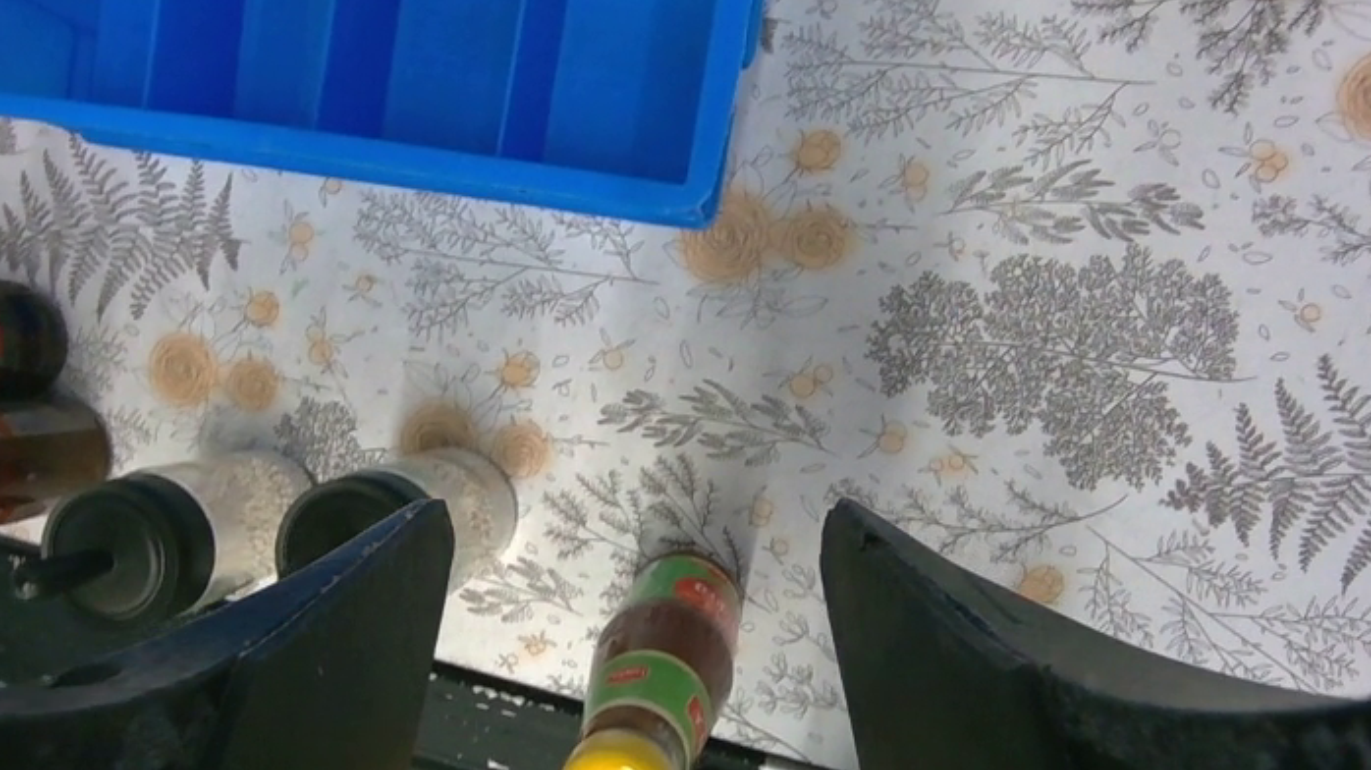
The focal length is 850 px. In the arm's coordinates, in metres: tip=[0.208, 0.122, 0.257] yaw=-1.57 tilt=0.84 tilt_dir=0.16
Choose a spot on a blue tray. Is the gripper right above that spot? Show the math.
Blue tray: pixel (486, 61)
Going straight down, the gripper lands at: (728, 417)
Error right in the picture ≈ -0.115 m
Error up in the picture ≈ 0.169 m
Picture right, in the arm's axes = (cos(yaw), sin(yaw)) = (cos(-1.57), sin(-1.57)) = (0.001, -1.000)
Picture up, in the arm's axes = (-sin(yaw), cos(yaw)) = (1.000, 0.001)
Move = error right * picture right + error up * picture up = -0.115 * (0.001, -1.000) + 0.169 * (1.000, 0.001) = (0.169, 0.115) m
New position = tip + move = (0.208, 0.122) + (0.169, 0.115) = (0.377, 0.237) m
Distance to move = sqrt(0.169^2 + 0.115^2) = 0.204 m
Lined up (within 0.02 m)? 0.204 >= 0.02, so no
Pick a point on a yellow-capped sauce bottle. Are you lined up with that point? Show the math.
Yellow-capped sauce bottle: pixel (660, 680)
Going straight down, the gripper lands at: (728, 417)
Error right in the picture ≈ -0.012 m
Error up in the picture ≈ -0.074 m
Picture right, in the arm's axes = (cos(yaw), sin(yaw)) = (cos(-1.57), sin(-1.57)) = (0.001, -1.000)
Picture up, in the arm's axes = (-sin(yaw), cos(yaw)) = (1.000, 0.001)
Move = error right * picture right + error up * picture up = -0.012 * (0.001, -1.000) + (-0.074) * (1.000, 0.001) = (-0.074, 0.012) m
New position = tip + move = (0.208, 0.122) + (-0.074, 0.012) = (0.134, 0.134) m
Distance to move = sqrt((-0.074)^2 + 0.012^2) = 0.075 m
Lined up (within 0.02 m)? 0.075 >= 0.02, so no
